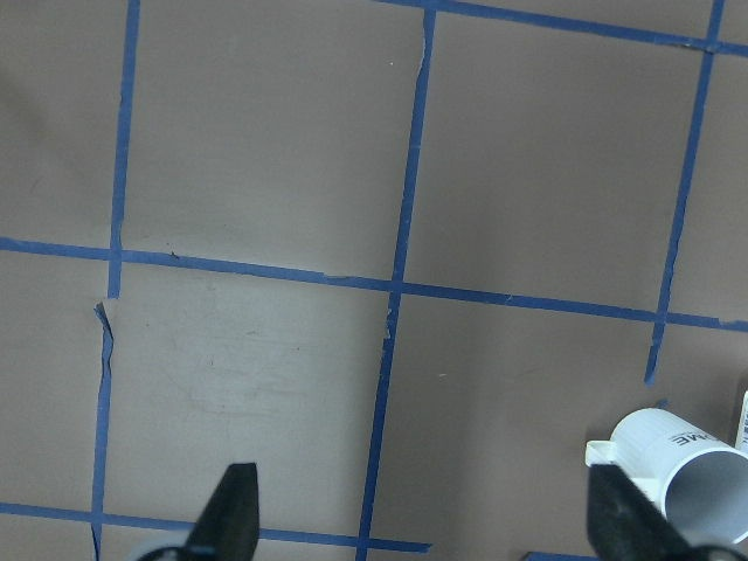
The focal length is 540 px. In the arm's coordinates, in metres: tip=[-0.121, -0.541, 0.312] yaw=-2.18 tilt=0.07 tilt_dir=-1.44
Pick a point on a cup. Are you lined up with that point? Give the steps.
Cup: pixel (713, 497)
Where the gripper would land: (375, 325)
Offset right in the image ≈ 0.274 m
Offset up in the image ≈ -0.145 m
Image right, in the arm's axes = (cos(yaw), sin(yaw)) = (cos(-2.18), sin(-2.18)) = (-0.572, -0.820)
Image up, in the arm's axes = (-sin(yaw), cos(yaw)) = (0.820, -0.572)
Move = offset right · image right + offset up · image up = 0.274 · (-0.572, -0.820) + (-0.145) · (0.820, -0.572) = (-0.276, -0.142) m
New position = tip + move = (-0.121, -0.541) + (-0.276, -0.142) = (-0.397, -0.683) m
Distance to move = √((-0.276)² + (-0.142)²) = 0.310 m
Lined up (within 0.02 m)? 0.310 ≥ 0.02, so no
